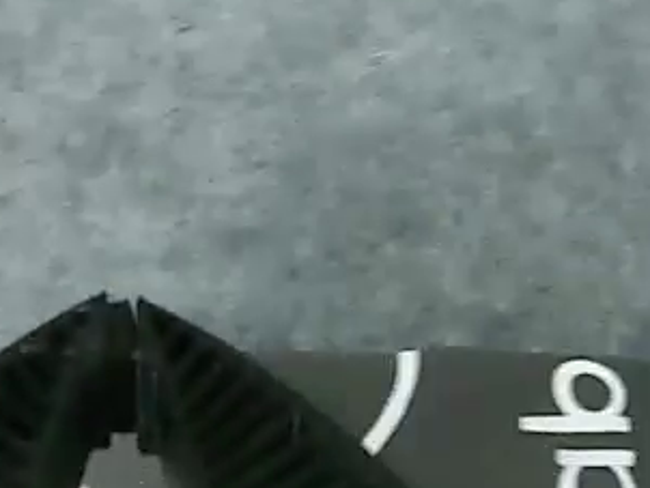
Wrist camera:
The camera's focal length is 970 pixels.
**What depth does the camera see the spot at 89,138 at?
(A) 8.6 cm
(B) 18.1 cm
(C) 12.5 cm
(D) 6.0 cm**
(B)

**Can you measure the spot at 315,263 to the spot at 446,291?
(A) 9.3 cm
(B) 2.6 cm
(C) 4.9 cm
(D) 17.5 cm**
(B)

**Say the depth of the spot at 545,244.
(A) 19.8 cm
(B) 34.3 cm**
(A)

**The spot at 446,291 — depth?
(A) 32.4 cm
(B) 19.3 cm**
(B)

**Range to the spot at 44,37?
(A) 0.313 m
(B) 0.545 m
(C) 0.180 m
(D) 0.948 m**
(C)

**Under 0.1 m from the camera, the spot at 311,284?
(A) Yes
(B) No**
(B)

